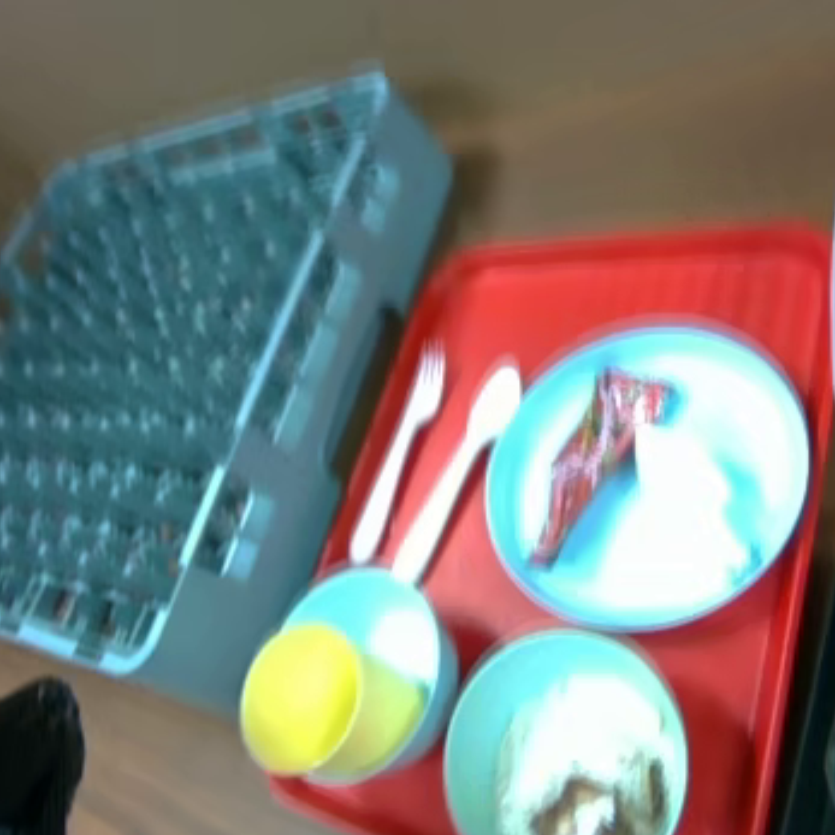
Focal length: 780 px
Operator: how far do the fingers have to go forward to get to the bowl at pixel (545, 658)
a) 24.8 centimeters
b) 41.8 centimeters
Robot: a) 24.8 centimeters
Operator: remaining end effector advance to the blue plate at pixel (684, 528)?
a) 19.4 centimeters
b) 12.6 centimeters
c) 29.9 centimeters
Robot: c) 29.9 centimeters
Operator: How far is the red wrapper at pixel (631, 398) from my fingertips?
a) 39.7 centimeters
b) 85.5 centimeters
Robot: a) 39.7 centimeters
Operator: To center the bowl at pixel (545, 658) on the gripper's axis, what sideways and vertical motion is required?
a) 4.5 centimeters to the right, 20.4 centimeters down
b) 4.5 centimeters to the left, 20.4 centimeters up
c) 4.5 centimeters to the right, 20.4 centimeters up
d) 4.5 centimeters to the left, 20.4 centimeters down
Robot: a) 4.5 centimeters to the right, 20.4 centimeters down
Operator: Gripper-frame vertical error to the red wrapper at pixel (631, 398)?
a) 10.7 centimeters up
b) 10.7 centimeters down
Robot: b) 10.7 centimeters down
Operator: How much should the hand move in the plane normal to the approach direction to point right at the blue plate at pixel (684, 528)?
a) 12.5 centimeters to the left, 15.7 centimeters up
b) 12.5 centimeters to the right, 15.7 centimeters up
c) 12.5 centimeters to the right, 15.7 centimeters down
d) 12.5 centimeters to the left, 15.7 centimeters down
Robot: c) 12.5 centimeters to the right, 15.7 centimeters down
